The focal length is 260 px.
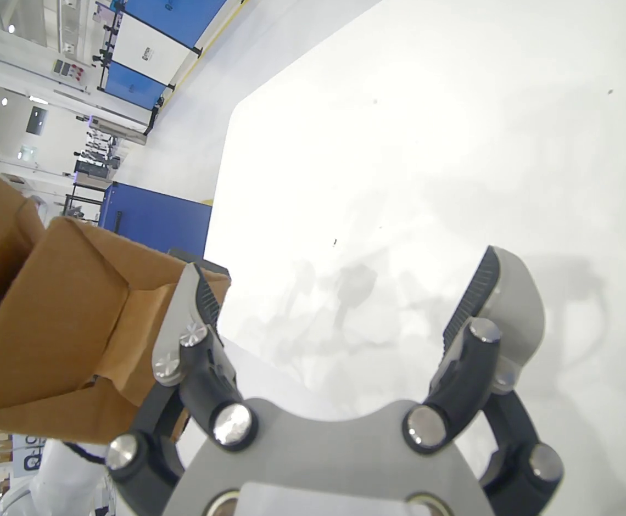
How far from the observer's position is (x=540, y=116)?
219 mm

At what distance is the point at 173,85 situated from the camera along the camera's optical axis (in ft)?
15.832

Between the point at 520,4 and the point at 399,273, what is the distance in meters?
0.311

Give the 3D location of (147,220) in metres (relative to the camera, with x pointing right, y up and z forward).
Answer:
(-0.824, 0.183, 1.344)

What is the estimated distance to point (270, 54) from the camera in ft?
7.247

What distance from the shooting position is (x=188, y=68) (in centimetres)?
443.3

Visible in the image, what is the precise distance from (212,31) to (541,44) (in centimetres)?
480.0

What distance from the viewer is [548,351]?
195 millimetres

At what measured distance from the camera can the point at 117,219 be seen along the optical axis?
4.135ft

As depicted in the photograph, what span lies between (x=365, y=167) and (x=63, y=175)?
7383 millimetres

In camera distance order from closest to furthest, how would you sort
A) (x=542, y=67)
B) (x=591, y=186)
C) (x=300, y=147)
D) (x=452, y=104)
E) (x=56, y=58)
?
(x=591, y=186) → (x=542, y=67) → (x=452, y=104) → (x=300, y=147) → (x=56, y=58)

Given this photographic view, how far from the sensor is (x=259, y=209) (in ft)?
1.786

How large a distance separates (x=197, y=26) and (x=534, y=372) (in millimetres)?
4971

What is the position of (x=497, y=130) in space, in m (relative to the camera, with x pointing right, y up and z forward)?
(0.182, 0.124, 0.243)

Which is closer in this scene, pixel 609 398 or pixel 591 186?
pixel 609 398

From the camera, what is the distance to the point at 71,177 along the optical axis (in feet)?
17.757

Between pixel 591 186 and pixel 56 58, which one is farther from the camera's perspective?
pixel 56 58

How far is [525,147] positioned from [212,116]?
3486 millimetres

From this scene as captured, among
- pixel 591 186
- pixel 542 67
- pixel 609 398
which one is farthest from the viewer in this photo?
pixel 542 67

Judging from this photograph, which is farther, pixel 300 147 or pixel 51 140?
pixel 51 140

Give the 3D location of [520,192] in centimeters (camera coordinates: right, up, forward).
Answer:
(18.6, 5.8, 22.3)

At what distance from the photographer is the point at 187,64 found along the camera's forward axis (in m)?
4.339

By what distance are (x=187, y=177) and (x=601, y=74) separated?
12.275 ft
